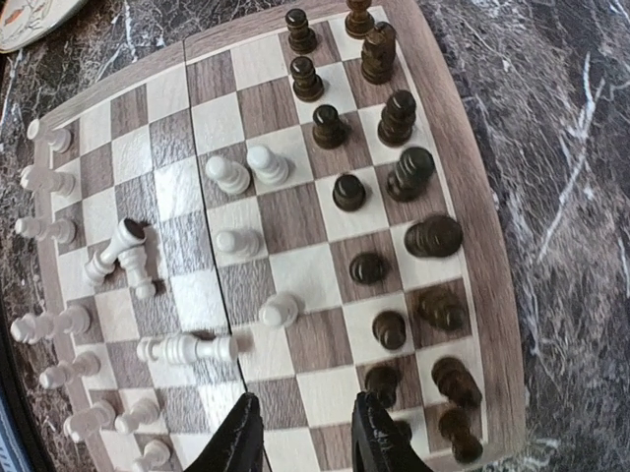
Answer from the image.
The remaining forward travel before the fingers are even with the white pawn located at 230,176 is 8 cm.
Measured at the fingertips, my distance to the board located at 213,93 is 16 cm.
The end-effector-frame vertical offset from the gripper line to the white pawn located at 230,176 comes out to 5 cm up.
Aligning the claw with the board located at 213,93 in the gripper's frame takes 5 cm left and 9 cm up.
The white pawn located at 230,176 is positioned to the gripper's left.
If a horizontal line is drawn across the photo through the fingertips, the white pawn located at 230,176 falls above it.
